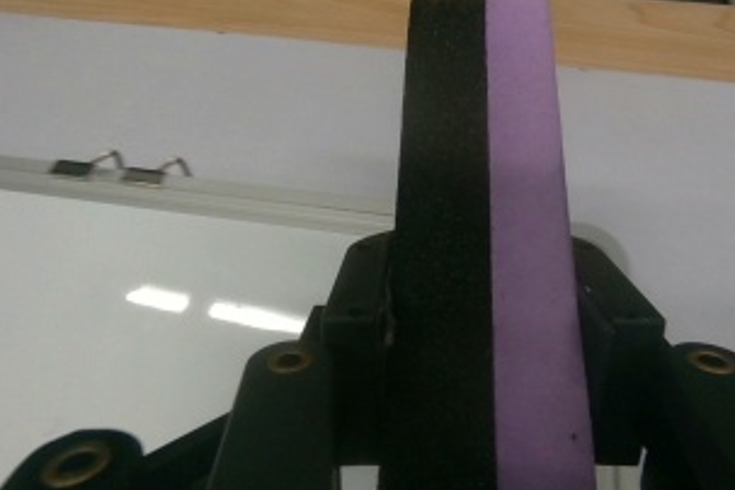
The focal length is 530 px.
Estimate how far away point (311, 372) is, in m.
0.070
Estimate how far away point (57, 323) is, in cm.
19.4
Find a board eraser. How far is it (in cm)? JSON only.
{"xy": [486, 476], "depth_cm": 7.3}
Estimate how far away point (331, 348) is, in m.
0.075
